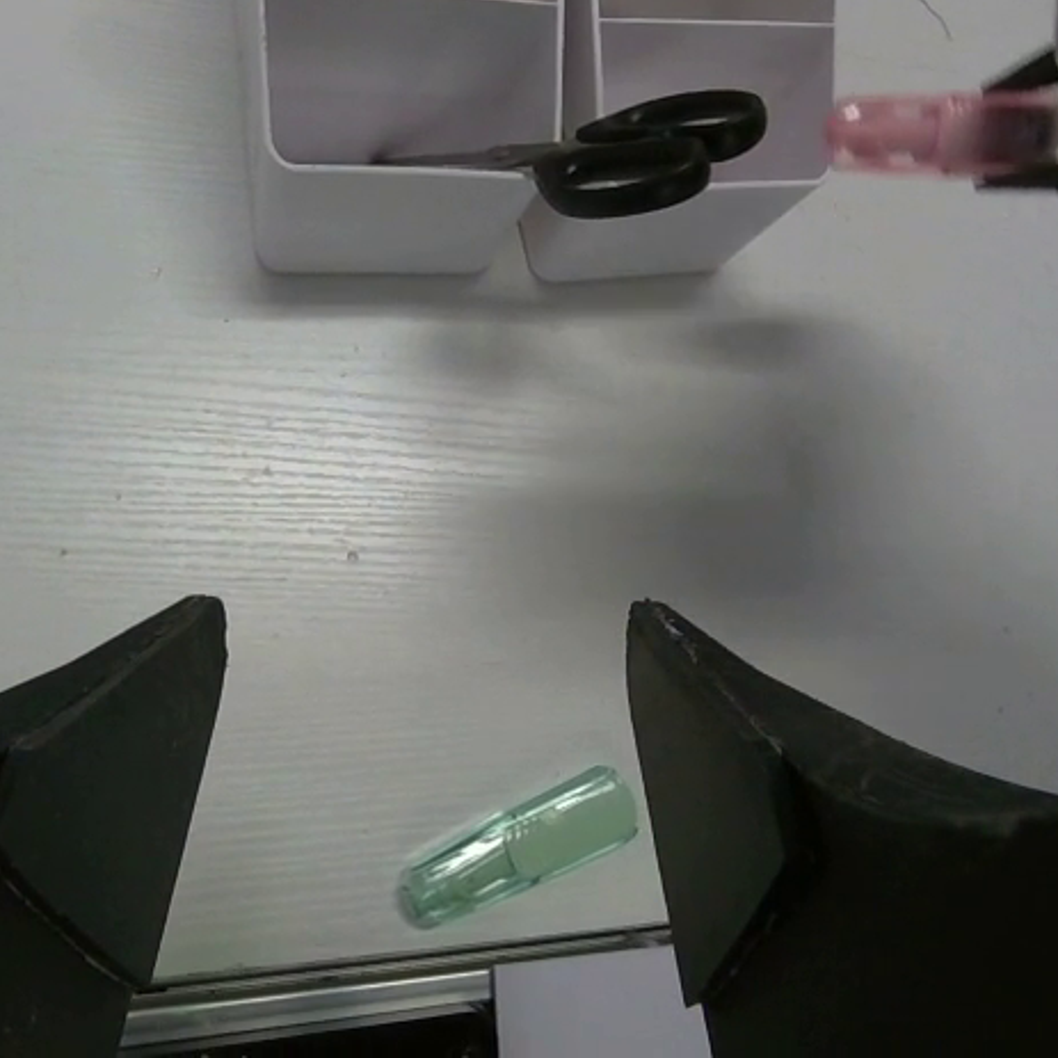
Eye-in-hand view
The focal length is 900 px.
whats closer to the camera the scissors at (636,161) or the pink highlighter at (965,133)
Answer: the scissors
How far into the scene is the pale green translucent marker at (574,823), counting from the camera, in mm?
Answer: approximately 310 mm
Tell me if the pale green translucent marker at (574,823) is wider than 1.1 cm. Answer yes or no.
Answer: yes
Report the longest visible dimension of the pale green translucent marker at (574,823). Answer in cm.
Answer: approximately 8.8 cm
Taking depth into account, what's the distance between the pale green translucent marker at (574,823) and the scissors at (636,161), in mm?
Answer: approximately 213 mm
